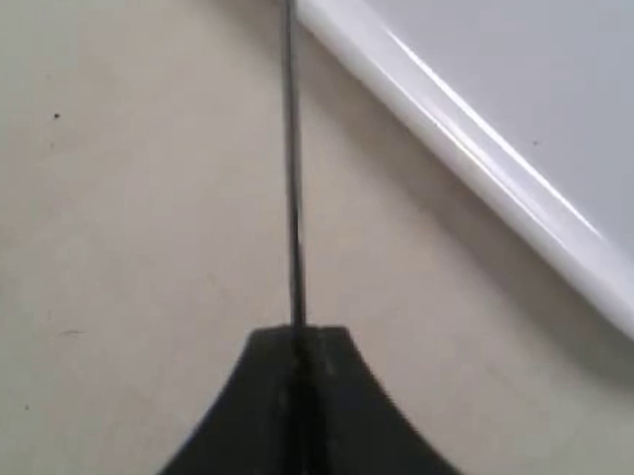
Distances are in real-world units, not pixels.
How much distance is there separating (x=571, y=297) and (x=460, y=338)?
3.3 cm

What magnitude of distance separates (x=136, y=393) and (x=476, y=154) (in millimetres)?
120

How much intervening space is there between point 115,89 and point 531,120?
0.124 metres

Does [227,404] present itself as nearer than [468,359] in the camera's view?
Yes

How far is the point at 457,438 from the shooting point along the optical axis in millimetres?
212

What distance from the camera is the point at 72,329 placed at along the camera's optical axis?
0.706 feet

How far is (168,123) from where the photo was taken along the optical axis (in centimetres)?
21.7

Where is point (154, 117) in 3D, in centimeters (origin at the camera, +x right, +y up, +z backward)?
(-4.9, 3.6, -21.7)

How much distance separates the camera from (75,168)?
0.217m

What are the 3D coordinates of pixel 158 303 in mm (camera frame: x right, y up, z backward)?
(-47, -19, -215)

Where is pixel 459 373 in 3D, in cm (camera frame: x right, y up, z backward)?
(4.0, -3.9, -21.2)

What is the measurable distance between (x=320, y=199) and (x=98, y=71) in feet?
0.259

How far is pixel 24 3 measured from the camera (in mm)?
219

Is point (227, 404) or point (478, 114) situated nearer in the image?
point (227, 404)

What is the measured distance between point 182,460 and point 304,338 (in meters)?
0.035

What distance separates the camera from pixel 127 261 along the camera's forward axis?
8.49 inches

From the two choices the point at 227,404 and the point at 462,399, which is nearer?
the point at 227,404

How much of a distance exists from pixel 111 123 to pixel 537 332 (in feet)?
0.457

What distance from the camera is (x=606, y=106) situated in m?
0.212

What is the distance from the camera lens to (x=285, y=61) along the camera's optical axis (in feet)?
0.707

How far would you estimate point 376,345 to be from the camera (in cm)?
21.3
